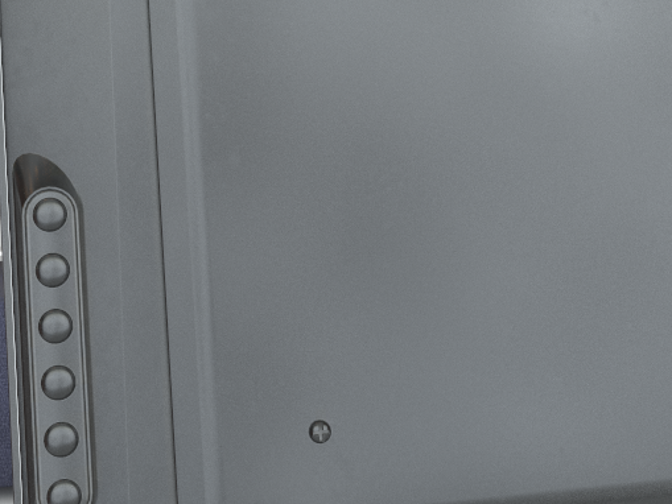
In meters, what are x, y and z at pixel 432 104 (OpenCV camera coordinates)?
(0.04, -0.06, 0.45)

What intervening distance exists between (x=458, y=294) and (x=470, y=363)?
26 millimetres

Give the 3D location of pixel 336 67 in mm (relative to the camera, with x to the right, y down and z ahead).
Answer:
(0, -70, 445)

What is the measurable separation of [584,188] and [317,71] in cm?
11

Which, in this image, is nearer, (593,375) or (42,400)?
(42,400)

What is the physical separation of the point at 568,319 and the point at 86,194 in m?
0.19

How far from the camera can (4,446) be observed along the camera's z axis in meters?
2.96

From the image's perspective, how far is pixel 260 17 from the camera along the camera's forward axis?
44 cm

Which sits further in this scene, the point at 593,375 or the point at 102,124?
the point at 593,375

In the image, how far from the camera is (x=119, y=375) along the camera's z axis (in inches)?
17.6

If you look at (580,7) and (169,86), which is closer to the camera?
(169,86)

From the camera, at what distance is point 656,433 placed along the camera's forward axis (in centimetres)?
48

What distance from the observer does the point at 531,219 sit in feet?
1.53

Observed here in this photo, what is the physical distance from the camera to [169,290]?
0.44 meters

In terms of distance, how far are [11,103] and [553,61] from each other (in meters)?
0.21

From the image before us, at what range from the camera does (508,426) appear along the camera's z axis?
47cm

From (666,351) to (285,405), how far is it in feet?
0.50

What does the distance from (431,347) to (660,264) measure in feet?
0.32

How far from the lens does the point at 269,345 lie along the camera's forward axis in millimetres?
448

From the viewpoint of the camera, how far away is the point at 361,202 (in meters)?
0.45

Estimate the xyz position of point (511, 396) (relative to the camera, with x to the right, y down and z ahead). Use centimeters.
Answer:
(7, 5, 47)
